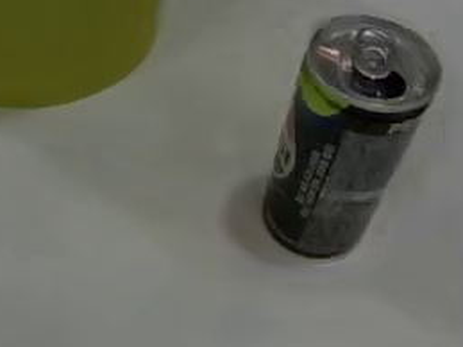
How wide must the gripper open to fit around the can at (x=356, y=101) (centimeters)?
The real-world width of the can at (x=356, y=101) is close to 4.9 cm.
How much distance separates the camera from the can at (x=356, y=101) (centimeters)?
The estimated depth of the can at (x=356, y=101) from the camera is 25.8 cm.
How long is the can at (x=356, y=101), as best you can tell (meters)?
At its longest, the can at (x=356, y=101) measures roughly 0.109 m.
